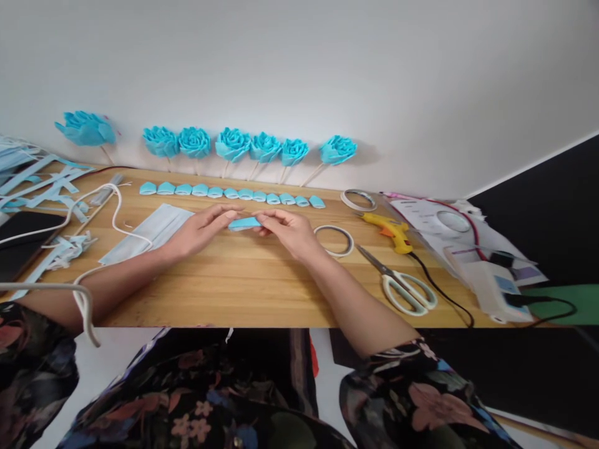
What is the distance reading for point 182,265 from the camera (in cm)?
27.2

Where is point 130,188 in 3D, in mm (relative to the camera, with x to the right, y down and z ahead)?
(-330, -96, 315)

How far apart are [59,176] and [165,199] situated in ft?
0.662

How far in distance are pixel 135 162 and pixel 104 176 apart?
76mm

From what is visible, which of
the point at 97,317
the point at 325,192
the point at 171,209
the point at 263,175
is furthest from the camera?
the point at 325,192

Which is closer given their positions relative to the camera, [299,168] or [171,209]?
[171,209]

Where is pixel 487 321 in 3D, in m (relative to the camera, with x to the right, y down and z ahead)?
(0.313, 0.226, 0.454)

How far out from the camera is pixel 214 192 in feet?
1.269

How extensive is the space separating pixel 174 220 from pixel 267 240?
180 millimetres

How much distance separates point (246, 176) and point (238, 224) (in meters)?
0.228

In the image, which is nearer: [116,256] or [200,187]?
[116,256]

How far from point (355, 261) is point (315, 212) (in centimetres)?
15.7

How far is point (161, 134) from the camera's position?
0.939 feet

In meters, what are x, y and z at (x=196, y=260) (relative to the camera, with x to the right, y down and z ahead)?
(-0.164, 0.078, 0.287)

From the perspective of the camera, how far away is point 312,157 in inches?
17.95

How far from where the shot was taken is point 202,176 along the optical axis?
0.423 meters

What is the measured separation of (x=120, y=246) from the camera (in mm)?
247

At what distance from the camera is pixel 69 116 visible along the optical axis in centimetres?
21.3

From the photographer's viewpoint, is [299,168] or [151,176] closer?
[151,176]

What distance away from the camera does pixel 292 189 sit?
50.3 centimetres

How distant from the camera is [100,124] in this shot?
0.234 m

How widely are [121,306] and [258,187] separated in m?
0.390

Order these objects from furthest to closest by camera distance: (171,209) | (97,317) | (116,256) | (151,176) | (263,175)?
(263,175)
(151,176)
(171,209)
(116,256)
(97,317)
